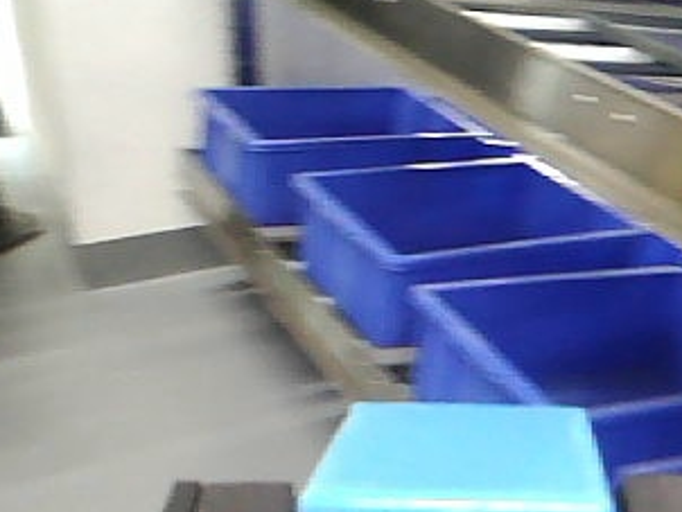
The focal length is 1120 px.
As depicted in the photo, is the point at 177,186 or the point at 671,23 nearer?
the point at 671,23

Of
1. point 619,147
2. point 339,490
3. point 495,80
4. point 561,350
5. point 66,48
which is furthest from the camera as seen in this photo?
point 66,48

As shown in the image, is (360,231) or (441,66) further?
(360,231)

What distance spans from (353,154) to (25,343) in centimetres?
85.1

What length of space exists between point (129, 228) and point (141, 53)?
39.6 centimetres

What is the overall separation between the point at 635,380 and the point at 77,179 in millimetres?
1300

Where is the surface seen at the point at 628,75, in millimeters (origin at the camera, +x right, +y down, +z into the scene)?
(299, -189, 1158)

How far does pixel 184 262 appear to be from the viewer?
258.1 centimetres

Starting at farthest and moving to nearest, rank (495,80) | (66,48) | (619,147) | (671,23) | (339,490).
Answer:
(66,48) → (671,23) → (495,80) → (619,147) → (339,490)

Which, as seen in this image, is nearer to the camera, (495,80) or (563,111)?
(563,111)

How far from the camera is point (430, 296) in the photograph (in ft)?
4.711

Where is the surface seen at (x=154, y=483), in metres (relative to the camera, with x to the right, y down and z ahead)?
(-0.318, 0.392, 1.973)

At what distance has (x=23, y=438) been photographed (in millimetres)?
2102

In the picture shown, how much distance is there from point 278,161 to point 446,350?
65.3 cm

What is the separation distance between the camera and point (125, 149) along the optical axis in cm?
239.4

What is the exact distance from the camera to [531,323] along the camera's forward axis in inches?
59.86

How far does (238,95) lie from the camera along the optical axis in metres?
2.157

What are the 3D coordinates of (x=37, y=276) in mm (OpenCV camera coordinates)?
(-684, 47, 2636)

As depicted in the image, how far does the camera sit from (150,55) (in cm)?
230.5

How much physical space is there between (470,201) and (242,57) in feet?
2.123

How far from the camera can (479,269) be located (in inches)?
62.16

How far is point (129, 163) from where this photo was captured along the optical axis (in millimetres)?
2411

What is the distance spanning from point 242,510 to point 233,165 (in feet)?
6.378
